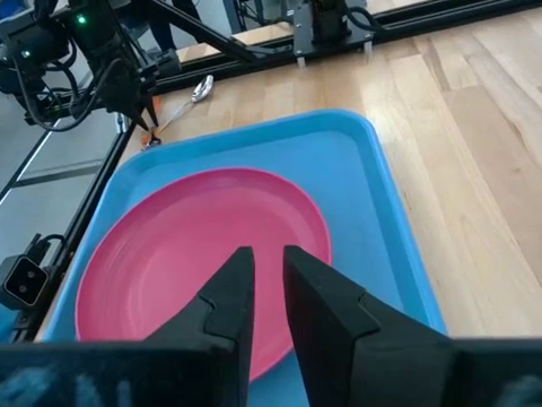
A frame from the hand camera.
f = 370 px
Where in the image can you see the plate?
column 201, row 254

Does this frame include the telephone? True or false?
False.

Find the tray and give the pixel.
column 393, row 204

